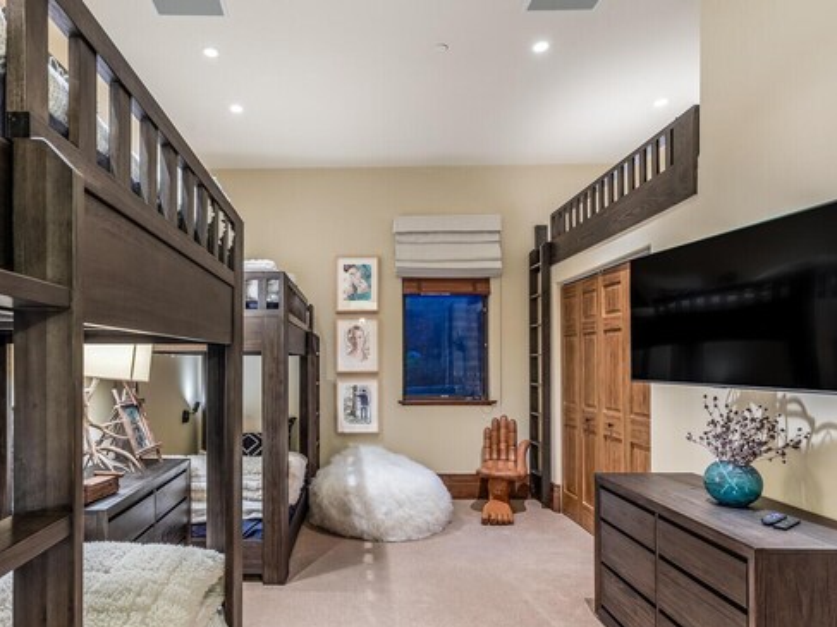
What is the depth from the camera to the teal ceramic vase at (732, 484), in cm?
196.9
